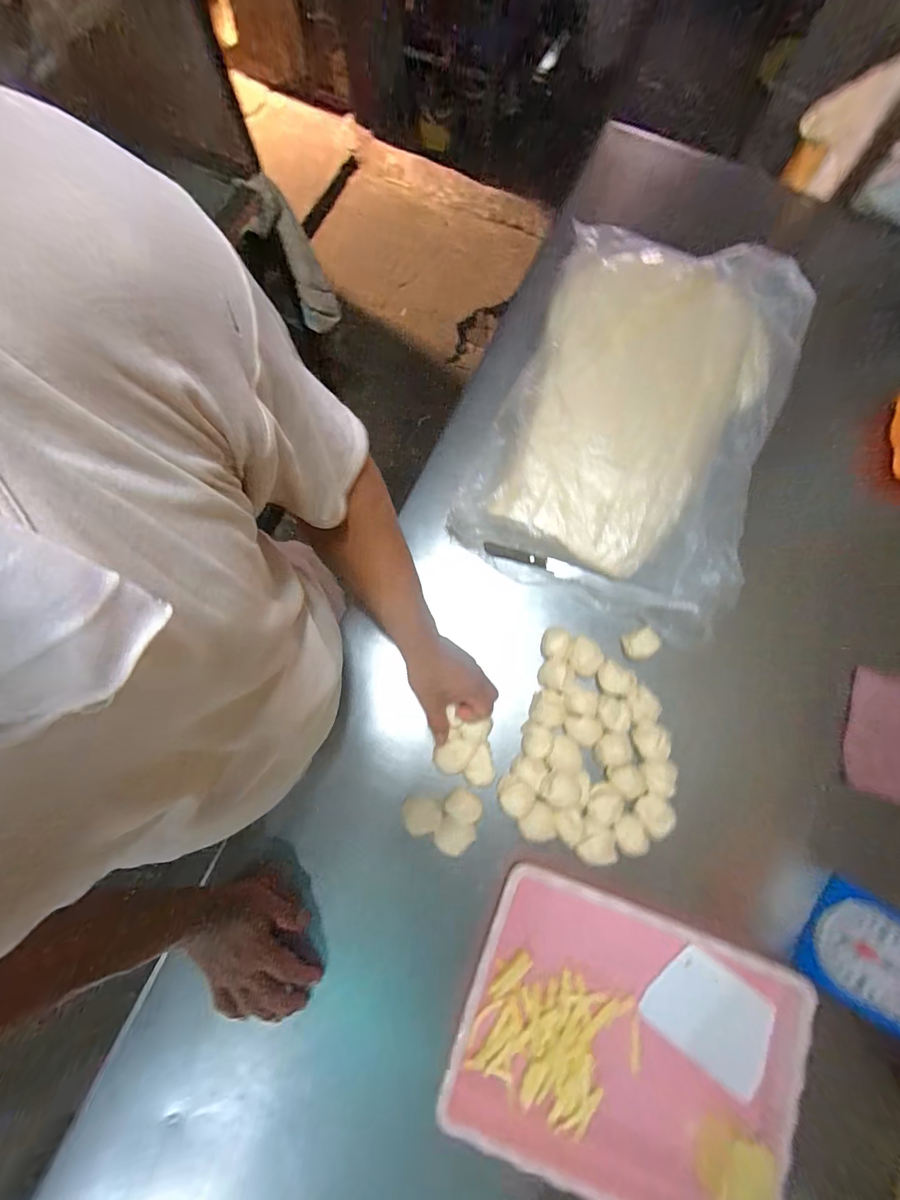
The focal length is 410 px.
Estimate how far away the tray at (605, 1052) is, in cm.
46.5
